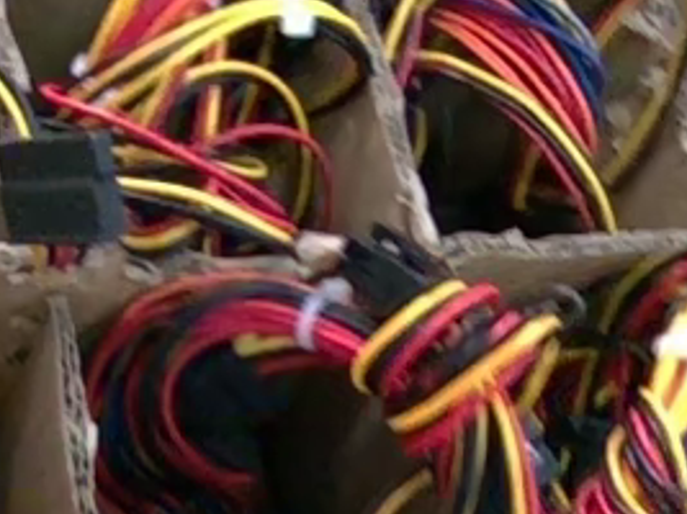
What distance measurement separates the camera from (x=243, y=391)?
0.212 meters

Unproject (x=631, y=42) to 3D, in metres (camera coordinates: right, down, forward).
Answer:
(0.069, -0.051, 0.283)

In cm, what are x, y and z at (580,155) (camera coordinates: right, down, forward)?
(4.9, -2.0, 24.1)

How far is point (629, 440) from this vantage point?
0.655ft

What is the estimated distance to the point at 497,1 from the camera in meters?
0.247

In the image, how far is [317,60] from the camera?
0.239 meters

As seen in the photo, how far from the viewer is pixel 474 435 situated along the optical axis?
0.557ft

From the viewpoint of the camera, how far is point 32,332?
0.650 ft

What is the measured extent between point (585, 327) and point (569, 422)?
21 millimetres

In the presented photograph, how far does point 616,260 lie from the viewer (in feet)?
0.799

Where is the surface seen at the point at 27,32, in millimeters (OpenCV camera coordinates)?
(-71, -49, 251)

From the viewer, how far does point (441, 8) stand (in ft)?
0.830

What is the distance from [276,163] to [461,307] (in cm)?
8.0

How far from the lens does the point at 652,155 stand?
27.5cm
